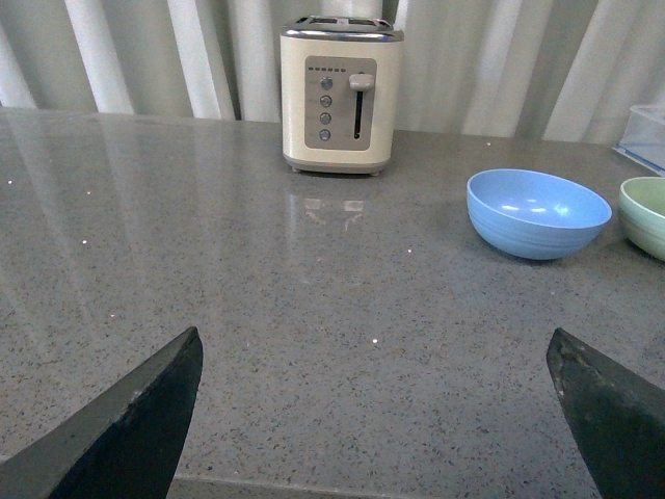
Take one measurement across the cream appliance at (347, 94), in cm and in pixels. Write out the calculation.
True size ≈ 14.6 cm
Endpoints: (281, 92), (397, 97)
Apparent size = √((397 - 281)² + (97 - 92)²) = 116 px
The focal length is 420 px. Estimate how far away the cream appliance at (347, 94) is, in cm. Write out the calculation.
Distance from the camera = focal length · true size / apparent size = 420 · 14.6 / 116 = 52.9 cm
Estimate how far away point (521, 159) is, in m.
0.688
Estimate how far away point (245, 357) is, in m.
0.293
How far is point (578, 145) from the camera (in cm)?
77.0
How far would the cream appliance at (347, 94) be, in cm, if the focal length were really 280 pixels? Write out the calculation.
Distance from the camera = focal length · true size / apparent size = 280 · 14.6 / 116 = 35.2 cm
